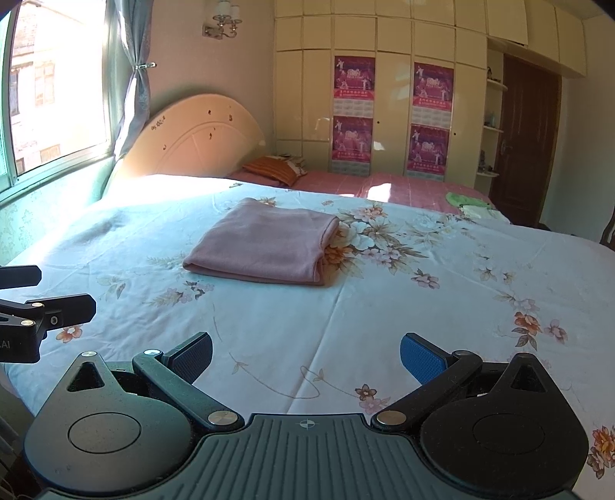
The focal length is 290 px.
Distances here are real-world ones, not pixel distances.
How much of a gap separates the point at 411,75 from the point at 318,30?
959 millimetres

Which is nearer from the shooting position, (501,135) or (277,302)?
(277,302)

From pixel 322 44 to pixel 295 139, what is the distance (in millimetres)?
1025

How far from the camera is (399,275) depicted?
1.543 ft

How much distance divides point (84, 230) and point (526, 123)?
3759mm

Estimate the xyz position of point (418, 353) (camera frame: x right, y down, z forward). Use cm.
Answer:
(4.6, 3.7, 11.1)

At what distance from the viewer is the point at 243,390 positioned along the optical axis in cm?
28.1

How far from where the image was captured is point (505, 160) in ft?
8.295

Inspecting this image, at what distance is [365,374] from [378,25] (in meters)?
2.832

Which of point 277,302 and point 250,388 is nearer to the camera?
point 250,388

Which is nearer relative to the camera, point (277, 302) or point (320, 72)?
point (277, 302)

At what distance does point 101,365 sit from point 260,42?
9.007 feet

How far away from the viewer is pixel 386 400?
270 mm

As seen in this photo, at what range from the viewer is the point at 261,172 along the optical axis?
199.2 cm

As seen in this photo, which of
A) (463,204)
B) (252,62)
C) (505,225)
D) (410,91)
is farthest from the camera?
(410,91)

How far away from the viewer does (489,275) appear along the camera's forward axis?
1.541ft

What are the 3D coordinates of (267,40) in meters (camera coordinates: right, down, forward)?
(-0.376, -2.074, 2.032)

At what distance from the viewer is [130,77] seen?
929 millimetres

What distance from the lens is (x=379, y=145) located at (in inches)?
98.33

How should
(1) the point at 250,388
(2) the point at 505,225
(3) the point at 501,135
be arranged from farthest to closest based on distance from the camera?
(3) the point at 501,135
(2) the point at 505,225
(1) the point at 250,388

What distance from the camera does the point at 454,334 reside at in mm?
350

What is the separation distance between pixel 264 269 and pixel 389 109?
8.146 ft

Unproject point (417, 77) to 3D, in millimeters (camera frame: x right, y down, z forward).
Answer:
(985, -1708, 2059)
